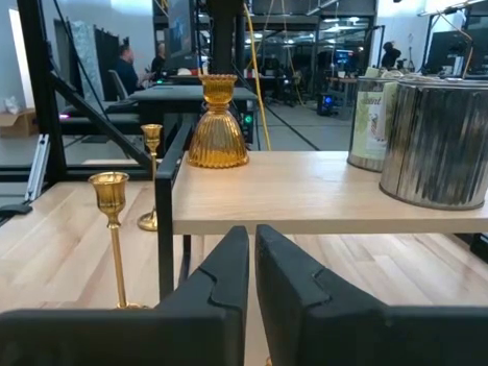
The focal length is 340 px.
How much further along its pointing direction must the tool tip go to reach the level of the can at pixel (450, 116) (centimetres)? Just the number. 14.2
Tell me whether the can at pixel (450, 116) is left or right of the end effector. right
